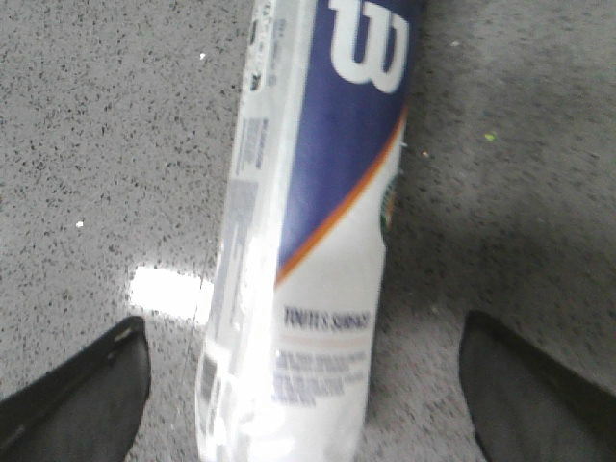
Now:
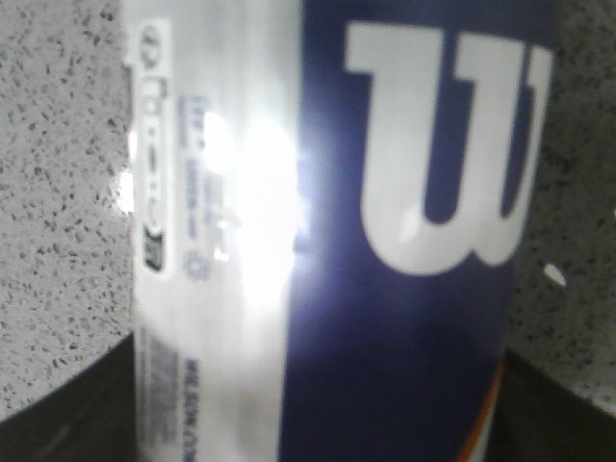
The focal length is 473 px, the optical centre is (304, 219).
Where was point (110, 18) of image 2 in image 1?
[229, 40]
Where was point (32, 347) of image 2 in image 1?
[152, 225]
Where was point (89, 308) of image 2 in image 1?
[193, 198]
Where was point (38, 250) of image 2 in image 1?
[168, 163]
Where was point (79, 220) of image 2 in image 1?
[195, 145]
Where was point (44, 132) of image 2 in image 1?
[184, 97]
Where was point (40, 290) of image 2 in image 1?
[165, 187]
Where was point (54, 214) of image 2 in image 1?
[181, 142]
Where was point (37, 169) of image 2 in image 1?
[176, 117]
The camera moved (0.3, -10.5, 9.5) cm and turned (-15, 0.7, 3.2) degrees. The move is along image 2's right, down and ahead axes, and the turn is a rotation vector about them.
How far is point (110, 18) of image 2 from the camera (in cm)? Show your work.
Match in image 1: (229, 40)
Lens distortion: small
Corrected for the turn = (229, 40) rotated by (15, -0.7, -3.2) degrees = (196, -116)
Disparity in y = -116 − 18 = -134 px
Pixels from centre = -116 − 219 = -335 px
Depth = (focal length × move down − pixels from centre × move ahead) ÷ disparity = (473 × (-10.5) − (-335) × 9.5) ÷ (-134) = (-4966.5 − (-3182.5)) ÷ (-134) = -1784 ÷ (-134) = 13.3 cm
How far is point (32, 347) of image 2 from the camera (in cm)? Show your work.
Match in image 1: (152, 225)
Lens distortion: small
Corrected for the turn = (152, 225) rotated by (15, -0.7, -3.2) degrees = (138, 108)
Disparity in y = 108 − 347 = -239 px
Pixels from centre = 108 − 219 = -111 px
Depth = (focal length × move down − pixels from centre × move ahead) ÷ disparity = (473 × (-10.5) − (-111) × 9.5) ÷ (-239) = (-4966.5 − (-1054.5)) ÷ (-239) = -3912 ÷ (-239) = 16.4 cm
